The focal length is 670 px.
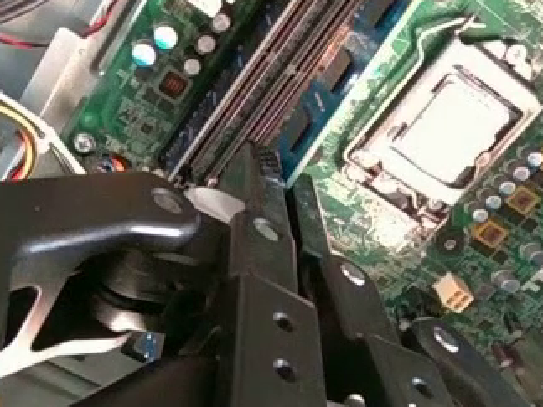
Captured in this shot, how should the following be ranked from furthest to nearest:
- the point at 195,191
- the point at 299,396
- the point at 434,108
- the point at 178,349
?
the point at 434,108
the point at 195,191
the point at 178,349
the point at 299,396

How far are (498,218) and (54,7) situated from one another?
0.192 meters

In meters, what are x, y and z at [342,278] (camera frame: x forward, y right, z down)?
(0.128, 0.013, 0.014)

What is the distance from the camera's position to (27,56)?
0.244 m

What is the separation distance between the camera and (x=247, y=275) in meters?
0.103

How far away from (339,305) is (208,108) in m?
0.124

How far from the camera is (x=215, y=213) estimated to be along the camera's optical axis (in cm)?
13.3

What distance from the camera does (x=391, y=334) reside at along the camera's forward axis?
0.117 meters

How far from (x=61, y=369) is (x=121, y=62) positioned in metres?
0.157

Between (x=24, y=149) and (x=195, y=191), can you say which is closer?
(x=195, y=191)

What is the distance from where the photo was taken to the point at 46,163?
0.260m

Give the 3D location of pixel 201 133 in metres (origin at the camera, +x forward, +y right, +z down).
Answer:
(0.228, -0.024, -0.024)

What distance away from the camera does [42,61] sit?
236 mm

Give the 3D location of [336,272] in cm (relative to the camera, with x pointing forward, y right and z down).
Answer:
(12.9, 1.2, 1.3)

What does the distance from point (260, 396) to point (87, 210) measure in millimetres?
42

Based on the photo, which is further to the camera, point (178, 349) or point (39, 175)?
point (39, 175)

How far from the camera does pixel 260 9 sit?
0.223 metres

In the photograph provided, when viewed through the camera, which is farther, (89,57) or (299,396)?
(89,57)

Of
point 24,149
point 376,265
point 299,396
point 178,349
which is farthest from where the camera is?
point 376,265

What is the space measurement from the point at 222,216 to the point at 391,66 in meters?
0.135

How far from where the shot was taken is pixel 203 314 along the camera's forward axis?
0.383ft

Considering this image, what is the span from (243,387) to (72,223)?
37 millimetres

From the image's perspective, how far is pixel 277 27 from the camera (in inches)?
8.36
